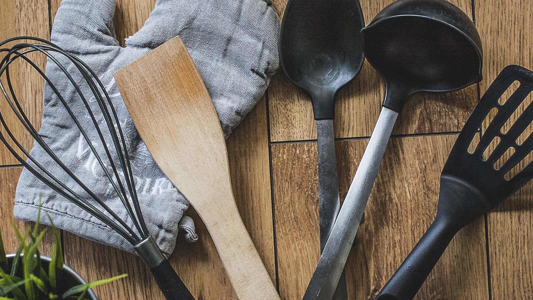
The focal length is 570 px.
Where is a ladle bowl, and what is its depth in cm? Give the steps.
Position in the image: (423, 48)
Edges: (364, 47), (481, 49)
Span in pixels = √((481 − 364)² + (49 − 47)²) = 117 px
Physical span ≈ 9.5 cm
Distance = focal length × physical span / span in pixels = 570 × 9.5 / 117 = 46.3 cm
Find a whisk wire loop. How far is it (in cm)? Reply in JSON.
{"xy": [28, 126], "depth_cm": 44.7}
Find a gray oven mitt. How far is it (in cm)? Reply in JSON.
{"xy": [218, 56], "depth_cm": 47.7}
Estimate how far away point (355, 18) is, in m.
0.476
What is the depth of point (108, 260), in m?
0.476
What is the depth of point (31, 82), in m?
0.485
